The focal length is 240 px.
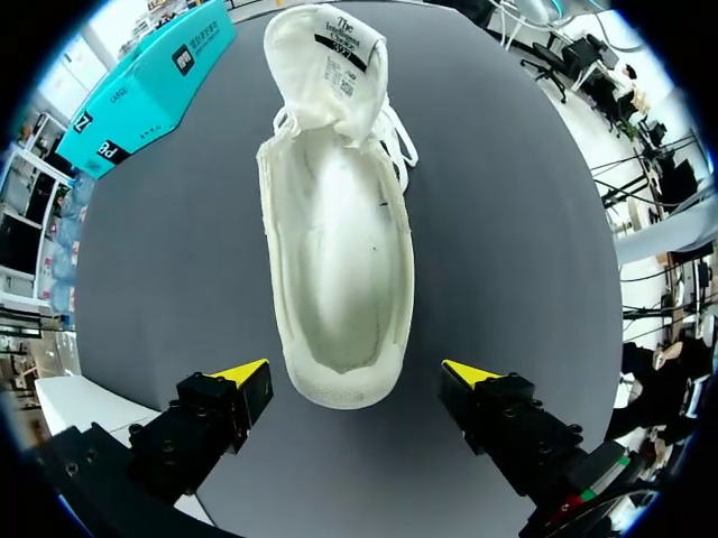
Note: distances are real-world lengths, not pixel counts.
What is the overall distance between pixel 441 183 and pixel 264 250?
18.3cm

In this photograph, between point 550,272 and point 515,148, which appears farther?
point 515,148

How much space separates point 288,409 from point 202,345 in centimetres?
10.5

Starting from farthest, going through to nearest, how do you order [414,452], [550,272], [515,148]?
1. [515,148]
2. [550,272]
3. [414,452]

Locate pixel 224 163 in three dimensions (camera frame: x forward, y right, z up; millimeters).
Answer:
(222, -153, 130)

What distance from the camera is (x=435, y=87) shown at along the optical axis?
24.2 centimetres

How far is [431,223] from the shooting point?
0.21 metres

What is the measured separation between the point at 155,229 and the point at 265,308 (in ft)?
0.63

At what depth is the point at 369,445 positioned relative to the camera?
6.95 inches

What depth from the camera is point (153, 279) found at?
0.20 metres

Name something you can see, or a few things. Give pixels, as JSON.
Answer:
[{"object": "shoe", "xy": [337, 259]}]

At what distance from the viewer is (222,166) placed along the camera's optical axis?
0.22m

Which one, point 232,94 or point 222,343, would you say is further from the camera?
point 232,94

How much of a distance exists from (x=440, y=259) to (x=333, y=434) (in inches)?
7.32

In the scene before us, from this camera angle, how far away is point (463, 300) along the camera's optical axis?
0.644 feet

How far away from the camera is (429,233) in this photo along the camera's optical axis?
206mm

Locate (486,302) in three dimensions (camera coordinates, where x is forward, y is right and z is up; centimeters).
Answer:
(19.6, 12.0, -2.5)

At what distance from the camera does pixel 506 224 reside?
0.684ft
